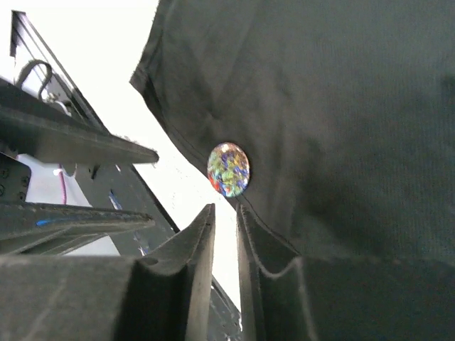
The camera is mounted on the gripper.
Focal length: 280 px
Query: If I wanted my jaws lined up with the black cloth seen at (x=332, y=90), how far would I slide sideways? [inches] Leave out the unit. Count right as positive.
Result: 2.6
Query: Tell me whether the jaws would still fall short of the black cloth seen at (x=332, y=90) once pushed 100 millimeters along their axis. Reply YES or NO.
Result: NO.
